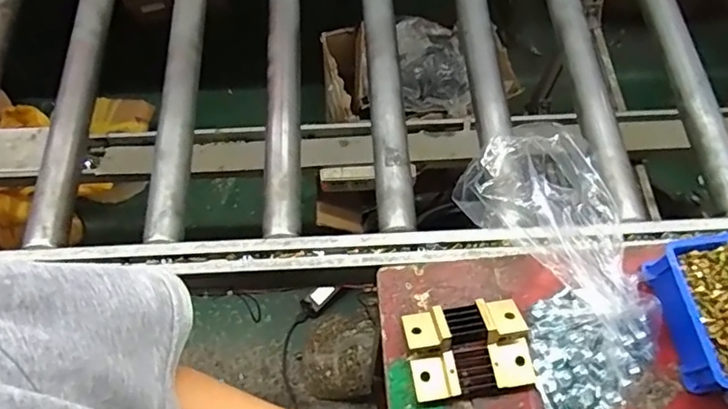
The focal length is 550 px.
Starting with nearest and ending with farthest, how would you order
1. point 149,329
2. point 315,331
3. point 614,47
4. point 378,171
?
point 149,329
point 378,171
point 315,331
point 614,47

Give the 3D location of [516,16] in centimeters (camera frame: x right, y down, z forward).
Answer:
(48.2, -59.6, 173.9)

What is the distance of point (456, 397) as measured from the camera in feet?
1.85

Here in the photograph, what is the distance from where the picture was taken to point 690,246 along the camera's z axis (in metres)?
0.57

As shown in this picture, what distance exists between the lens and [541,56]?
5.741ft

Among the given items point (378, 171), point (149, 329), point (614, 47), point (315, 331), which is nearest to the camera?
point (149, 329)

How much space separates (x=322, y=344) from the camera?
4.186 ft

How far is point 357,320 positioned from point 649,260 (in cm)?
75.0

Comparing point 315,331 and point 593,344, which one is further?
point 315,331

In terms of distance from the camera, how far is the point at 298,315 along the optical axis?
1.36m

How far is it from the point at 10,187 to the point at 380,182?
26.68 inches

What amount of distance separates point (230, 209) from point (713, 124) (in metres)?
1.14

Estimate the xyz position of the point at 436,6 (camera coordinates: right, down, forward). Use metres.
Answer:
(0.164, -0.449, 1.246)

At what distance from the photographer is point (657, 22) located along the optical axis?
890mm

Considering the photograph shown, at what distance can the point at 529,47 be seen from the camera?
1751mm

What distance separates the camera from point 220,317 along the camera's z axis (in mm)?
1356

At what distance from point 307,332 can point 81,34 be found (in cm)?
81.9

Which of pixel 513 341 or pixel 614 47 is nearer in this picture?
pixel 513 341

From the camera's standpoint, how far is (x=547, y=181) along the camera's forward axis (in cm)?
60.7

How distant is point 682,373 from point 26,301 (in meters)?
0.60

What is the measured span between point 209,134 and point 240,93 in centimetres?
65.2

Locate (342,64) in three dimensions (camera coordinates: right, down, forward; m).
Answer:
(-0.053, -0.346, 1.359)
